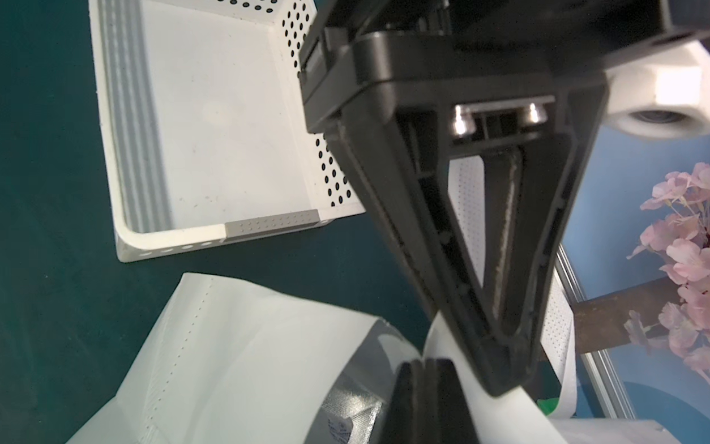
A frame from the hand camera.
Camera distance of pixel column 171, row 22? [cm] 44 centimetres
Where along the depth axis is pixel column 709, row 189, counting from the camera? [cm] 29 centimetres
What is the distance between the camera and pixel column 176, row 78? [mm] 422 millimetres
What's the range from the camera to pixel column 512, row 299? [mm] 104 millimetres
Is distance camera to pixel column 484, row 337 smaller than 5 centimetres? no
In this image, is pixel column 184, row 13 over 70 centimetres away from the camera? no
